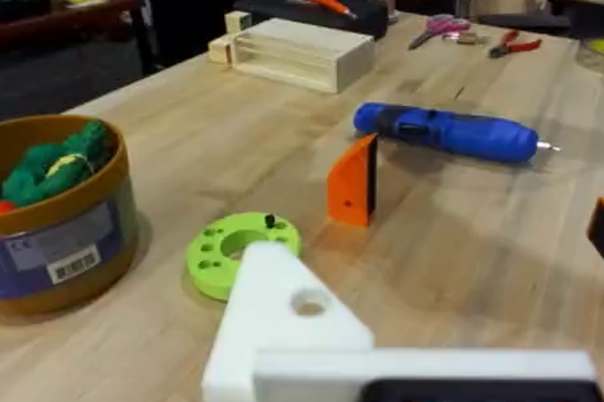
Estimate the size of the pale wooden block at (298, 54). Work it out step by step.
Physical span ~ 21.0 cm
Opposite edges: (233, 42), (370, 68)
Span in pixels = sqrt((370 - 233)**2 + (68 - 42)**2) = 139 px
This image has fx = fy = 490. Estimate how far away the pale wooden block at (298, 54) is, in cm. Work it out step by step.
Depth = focal length * physical span / span in pixels = 490 * 21.0 / 139 = 74.0 cm
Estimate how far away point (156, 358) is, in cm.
32.3
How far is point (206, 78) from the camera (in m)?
0.715
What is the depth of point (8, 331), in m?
0.337
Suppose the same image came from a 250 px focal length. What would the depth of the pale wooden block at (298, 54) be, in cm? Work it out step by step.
Depth = focal length * physical span / span in pixels = 250 * 21.0 / 139 = 37.8 cm
